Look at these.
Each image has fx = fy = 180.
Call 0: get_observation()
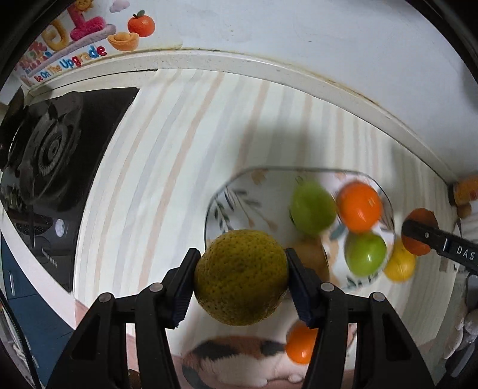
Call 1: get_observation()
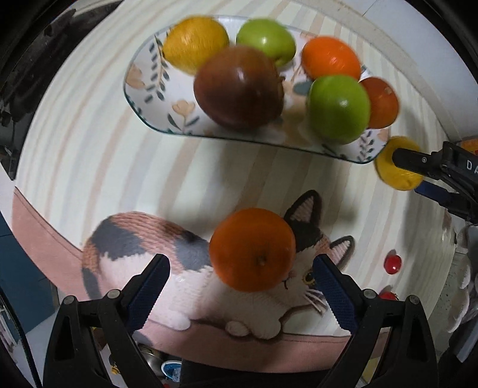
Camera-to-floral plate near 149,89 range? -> 130 mm
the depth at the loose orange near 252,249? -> 110 mm
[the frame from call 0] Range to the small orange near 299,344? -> 170 mm
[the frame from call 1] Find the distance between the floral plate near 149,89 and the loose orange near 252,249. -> 162 mm
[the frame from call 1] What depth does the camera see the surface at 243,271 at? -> 110 mm
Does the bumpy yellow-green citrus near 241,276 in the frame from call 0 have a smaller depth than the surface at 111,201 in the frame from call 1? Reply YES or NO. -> YES
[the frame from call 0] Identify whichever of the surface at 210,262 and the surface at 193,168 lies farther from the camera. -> the surface at 193,168
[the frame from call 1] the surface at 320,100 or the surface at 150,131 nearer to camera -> the surface at 320,100
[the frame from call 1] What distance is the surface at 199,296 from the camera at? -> 154 mm
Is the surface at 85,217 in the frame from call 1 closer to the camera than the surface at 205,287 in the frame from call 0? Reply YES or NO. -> NO
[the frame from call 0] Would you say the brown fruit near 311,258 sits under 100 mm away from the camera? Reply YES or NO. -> NO
